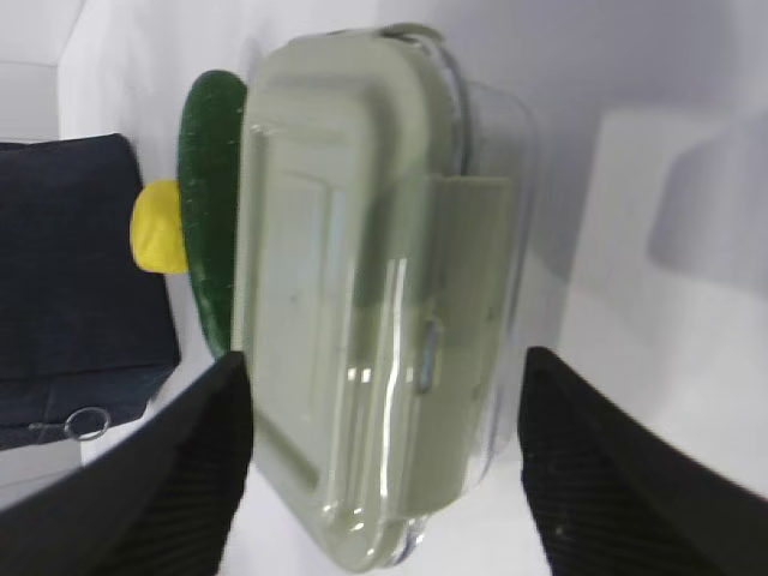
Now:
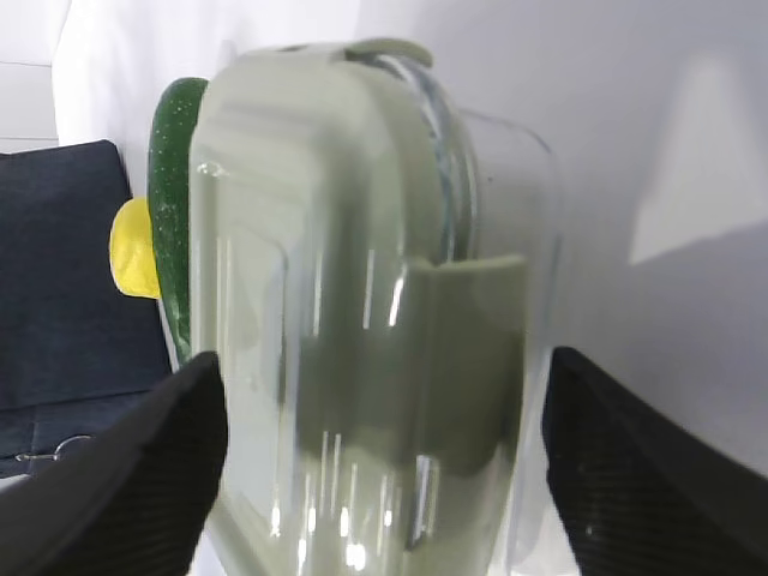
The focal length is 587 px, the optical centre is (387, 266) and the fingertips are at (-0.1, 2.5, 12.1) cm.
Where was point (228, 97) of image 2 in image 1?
[282, 72]
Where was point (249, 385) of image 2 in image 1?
[290, 298]
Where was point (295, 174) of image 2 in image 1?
[343, 123]
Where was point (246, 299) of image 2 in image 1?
[291, 229]
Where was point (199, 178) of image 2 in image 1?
[253, 136]
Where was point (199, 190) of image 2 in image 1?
[252, 146]
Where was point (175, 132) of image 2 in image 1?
[205, 116]
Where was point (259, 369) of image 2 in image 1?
[301, 282]
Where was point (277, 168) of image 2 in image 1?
[328, 119]
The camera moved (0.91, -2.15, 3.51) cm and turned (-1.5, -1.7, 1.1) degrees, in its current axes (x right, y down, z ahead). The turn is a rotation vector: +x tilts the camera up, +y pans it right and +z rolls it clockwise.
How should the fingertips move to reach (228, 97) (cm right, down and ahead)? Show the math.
Same point in image 1: (282, 72)
Lens distortion: small
With the camera's turn undone = (282, 72) rotated by (1.5, 1.7, -1.1) degrees = (295, 58)
Shift in x = 295 − 228 = 67 px
Pixels from centre = 295 − 387 = -92 px
Depth = (focal length × move right − pixels from centre × move ahead) ÷ shift = (587 × 0.91 − (-92) × 3.51) ÷ 67 = (534.17 − (-322.92)) ÷ 67 = 857.09 ÷ 67 = 12.8 cm
Right of the camera = (x − centre x) × depth ÷ focal length = (228 − 387) × 12.8 ÷ 587 = -3.5 cm
Down from the camera = (y − centre y) × depth ÷ focal length = (97 − 266) × 12.8 ÷ 587 = -3.7 cm
From the fingertips = (right, down, depth) − fingertips = (-3.5, -3.7, 12.8) − (-0.1, 2.5, 12.1) = (-3.4, -6.2, 0.7) cm
Between the fingers? no
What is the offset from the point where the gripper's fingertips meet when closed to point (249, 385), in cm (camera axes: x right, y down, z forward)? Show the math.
Same point in image 1: (290, 298)
Lens distortion: small
With the camera's turn undone = (290, 298) rotated by (1.5, 1.7, -1.1) degrees = (308, 284)
Shift in y = 284 − 385 = -101 px
Pixels from centre = 284 − 266 = 18 px
Depth = (focal length × move down − pixels from centre × move ahead) ÷ shift = (587 × (-2.15) − 18 × 3.51) ÷ (-101) = (-1262.05 − 63.18) ÷ (-101) = -1325.23 ÷ (-101) = 13.1 cm
Right of the camera = (x − centre x) × depth ÷ focal length = (249 − 387) × 13.1 ÷ 587 = -3.1 cm
Down from the camera = (y − centre y) × depth ÷ focal length = (385 − 266) × 13.1 ÷ 587 = 2.7 cm
From the fingertips = (right, down, depth) − fingertips = (-3.1, 2.7, 13.1) − (-0.1, 2.5, 12.1) = (-3.0, 0.2, 1.0) cm
Between the fingers? maybe
